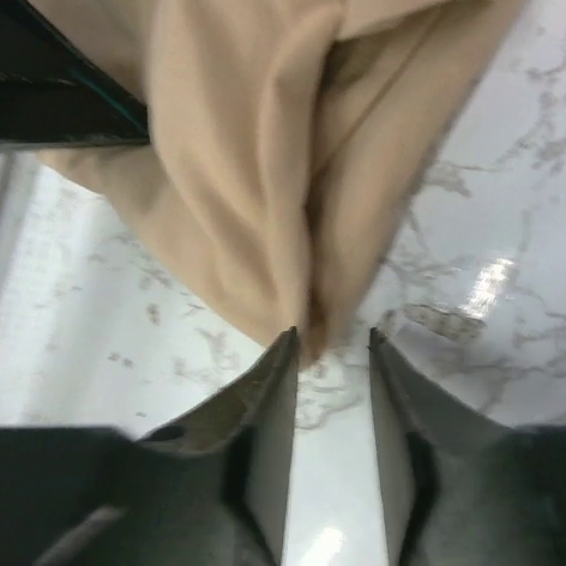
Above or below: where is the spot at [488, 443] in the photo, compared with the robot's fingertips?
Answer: Below
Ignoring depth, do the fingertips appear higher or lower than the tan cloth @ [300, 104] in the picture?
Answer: Lower
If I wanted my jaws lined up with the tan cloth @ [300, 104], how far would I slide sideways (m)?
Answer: Left by 0.01 m
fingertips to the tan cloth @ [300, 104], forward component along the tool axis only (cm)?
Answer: 6 cm
